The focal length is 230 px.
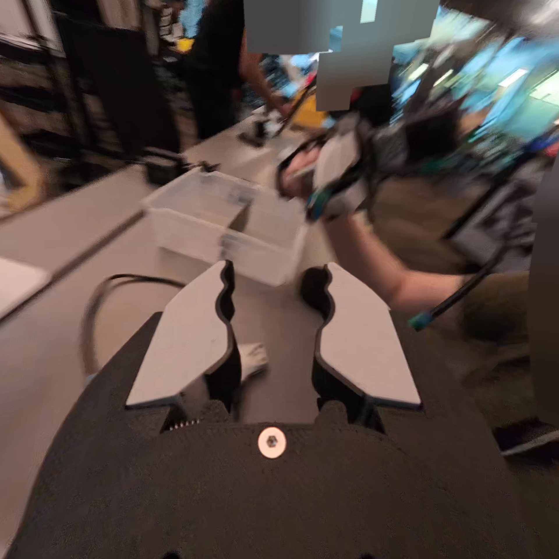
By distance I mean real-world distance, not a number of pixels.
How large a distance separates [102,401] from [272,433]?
46mm

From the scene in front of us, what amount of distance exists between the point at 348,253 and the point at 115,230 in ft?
1.54

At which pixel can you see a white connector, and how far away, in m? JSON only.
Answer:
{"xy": [254, 357], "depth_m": 0.351}

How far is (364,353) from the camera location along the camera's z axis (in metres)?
0.07

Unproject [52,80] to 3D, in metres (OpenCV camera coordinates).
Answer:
(-1.322, -1.159, 1.367)

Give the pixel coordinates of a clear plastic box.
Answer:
(226, 224)

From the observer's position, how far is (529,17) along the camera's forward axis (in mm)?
3877

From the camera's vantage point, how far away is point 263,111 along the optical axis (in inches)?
68.63

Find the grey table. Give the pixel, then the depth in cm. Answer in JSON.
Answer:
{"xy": [60, 230], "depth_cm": 45.5}

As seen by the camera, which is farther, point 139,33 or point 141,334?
point 139,33

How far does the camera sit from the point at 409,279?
44.2 centimetres

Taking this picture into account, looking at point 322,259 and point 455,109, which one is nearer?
point 455,109

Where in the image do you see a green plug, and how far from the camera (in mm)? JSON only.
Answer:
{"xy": [420, 321], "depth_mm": 244}

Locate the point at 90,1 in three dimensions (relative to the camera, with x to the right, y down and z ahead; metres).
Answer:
(-1.593, -2.341, 1.976)

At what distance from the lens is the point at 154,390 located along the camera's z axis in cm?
6.4

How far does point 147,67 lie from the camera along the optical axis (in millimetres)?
925

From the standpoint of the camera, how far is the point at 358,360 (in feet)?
0.24

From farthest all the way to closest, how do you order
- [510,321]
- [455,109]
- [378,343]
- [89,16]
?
1. [89,16]
2. [510,321]
3. [455,109]
4. [378,343]

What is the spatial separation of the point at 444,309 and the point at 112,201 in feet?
2.29

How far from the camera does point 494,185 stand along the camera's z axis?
2.120ft

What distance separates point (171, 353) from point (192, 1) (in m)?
6.38
